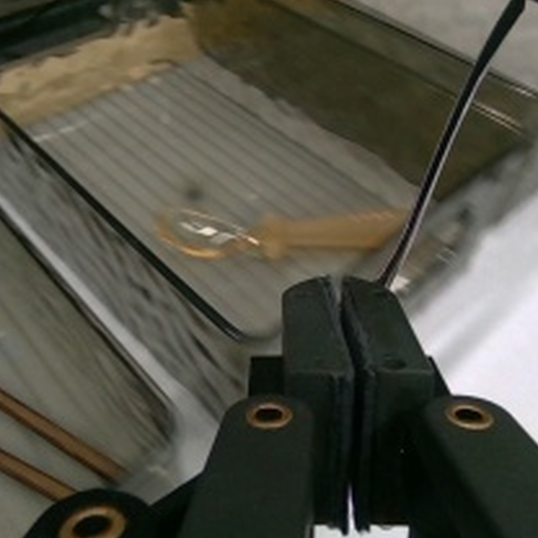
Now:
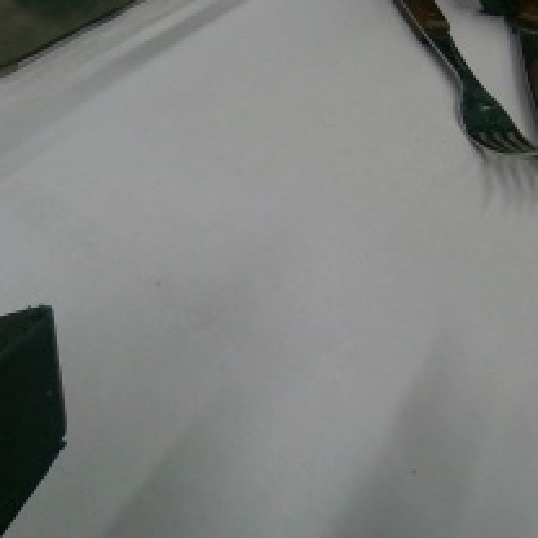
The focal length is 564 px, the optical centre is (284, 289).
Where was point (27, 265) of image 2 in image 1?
out of view
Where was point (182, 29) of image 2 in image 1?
hidden
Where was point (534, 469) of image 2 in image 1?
out of view
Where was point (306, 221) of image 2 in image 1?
out of view
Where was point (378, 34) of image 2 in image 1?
out of view
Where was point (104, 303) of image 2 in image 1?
out of view
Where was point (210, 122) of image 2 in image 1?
hidden
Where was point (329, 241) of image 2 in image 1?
out of view
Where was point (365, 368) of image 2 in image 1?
out of view
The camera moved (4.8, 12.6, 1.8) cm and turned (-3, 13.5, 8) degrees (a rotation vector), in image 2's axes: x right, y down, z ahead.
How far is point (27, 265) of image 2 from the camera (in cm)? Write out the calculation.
Match in image 1: out of view, so can't triangulate
Depth ≈ 15.2 cm
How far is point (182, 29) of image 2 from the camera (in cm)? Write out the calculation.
Match in image 1: hidden, so can't triangulate
Depth ≈ 23.1 cm
